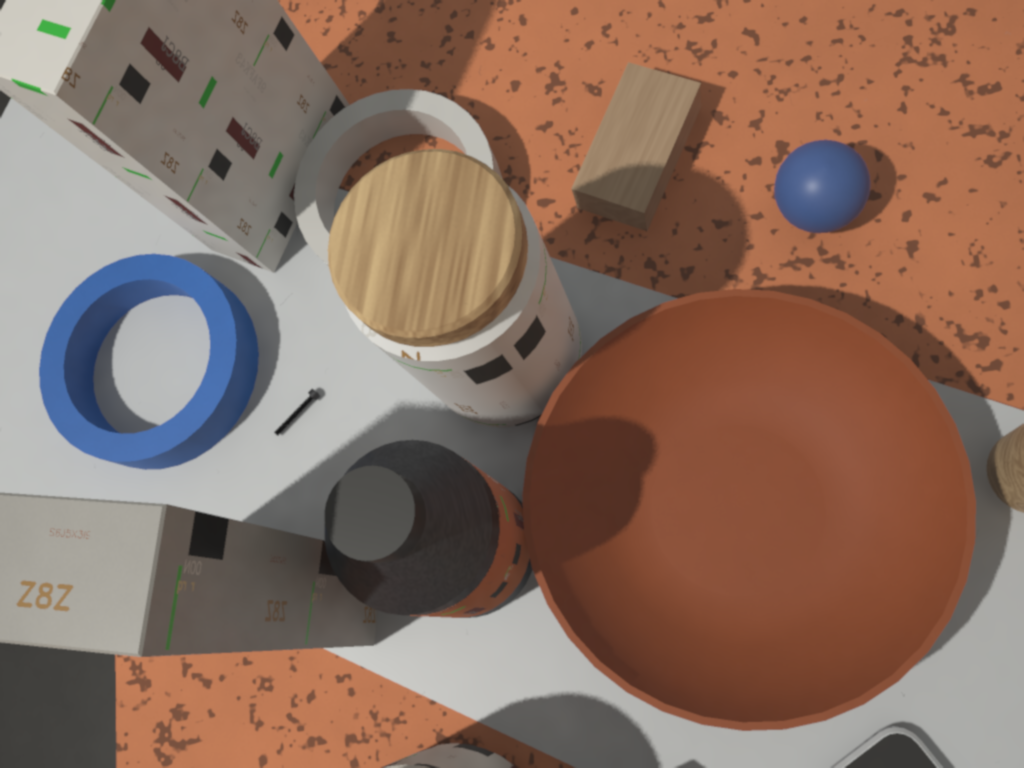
Measured from the camera, the block at (637, 146) is 445 mm away.
In this photo, of the bolt at (298, 411) and the box at (165, 582), the one closer to the camera is the box.
In terms of distance to the camera, between the surface at (417, 226) and the surface at (168, 661) the larger belongs to the surface at (168, 661).
